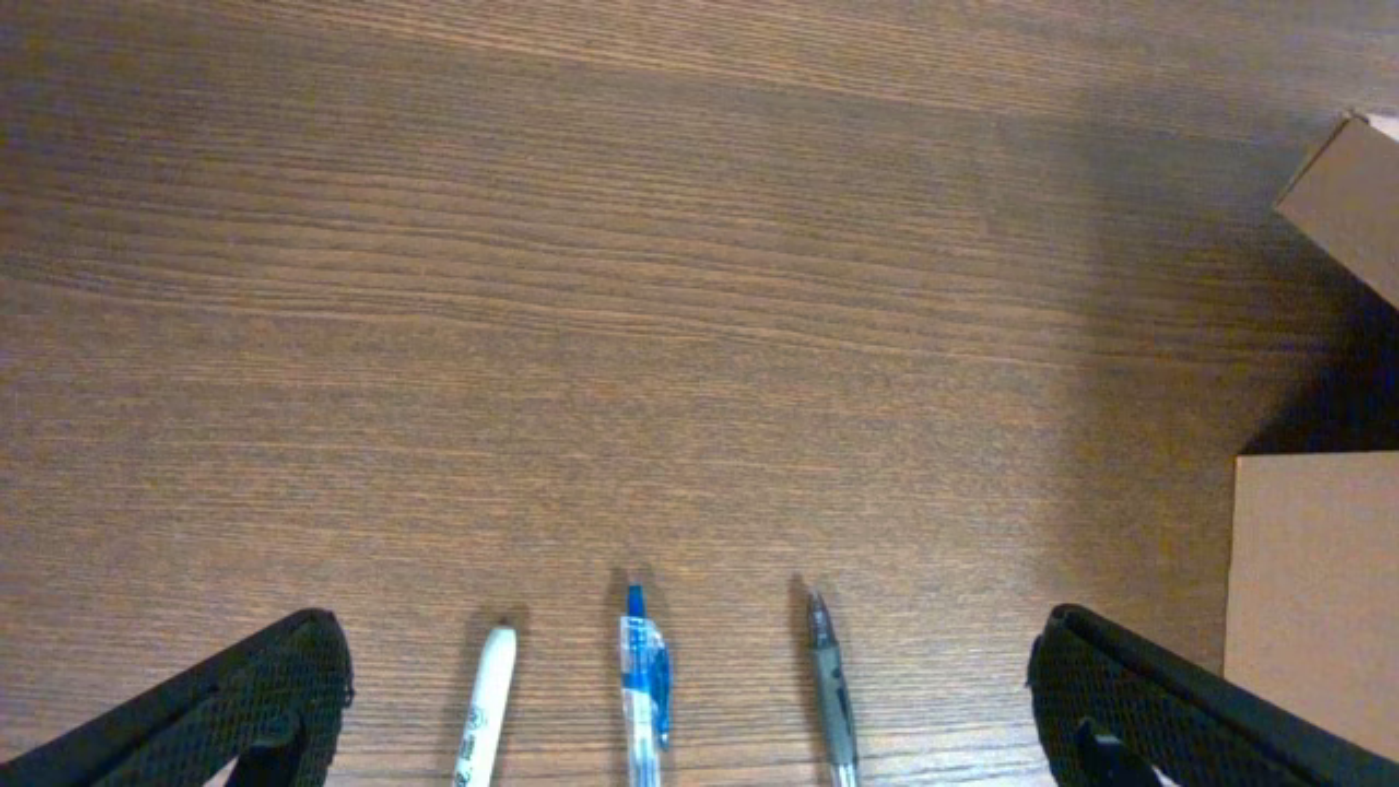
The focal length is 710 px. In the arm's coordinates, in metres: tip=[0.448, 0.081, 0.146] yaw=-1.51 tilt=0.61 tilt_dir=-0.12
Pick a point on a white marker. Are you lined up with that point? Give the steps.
White marker: pixel (497, 654)
Spot straight below the gripper: (641, 554)
Gap right in the picture ≈ -0.046 m
Gap up in the picture ≈ -0.032 m
Picture right, in the arm's axes = (cos(yaw), sin(yaw)) = (cos(-1.51), sin(-1.51)) = (0.061, -0.998)
Picture up, in the arm's axes = (-sin(yaw), cos(yaw)) = (0.998, 0.061)
Move = gap right × picture right + gap up × picture up = -0.046 × (0.061, -0.998) + (-0.032) × (0.998, 0.061) = (-0.035, 0.044) m
Goal = tip + move = (0.448, 0.081) + (-0.035, 0.044) = (0.413, 0.125) m
Length of the move = √((-0.035)² + 0.044²) = 0.056 m
Lined up (within 0.02 m)? 0.056 ≥ 0.02, so no
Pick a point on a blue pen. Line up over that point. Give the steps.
Blue pen: pixel (643, 645)
Spot straight below the gripper: (641, 554)
Gap right in the picture ≈ 0.001 m
Gap up in the picture ≈ -0.029 m
Picture right, in the arm's axes = (cos(yaw), sin(yaw)) = (cos(-1.51), sin(-1.51)) = (0.061, -0.998)
Picture up, in the arm's axes = (-sin(yaw), cos(yaw)) = (0.998, 0.061)
Move = gap right × picture right + gap up × picture up = 0.001 × (0.061, -0.998) + (-0.029) × (0.998, 0.061) = (-0.029, -0.003) m
Goal = tip + move = (0.448, 0.081) + (-0.029, -0.003) = (0.419, 0.078) m
Length of the move = √((-0.029)² + (-0.003)²) = 0.029 m
Lined up to begin with (within 0.02 m)? 0.029 ≥ 0.02, so no
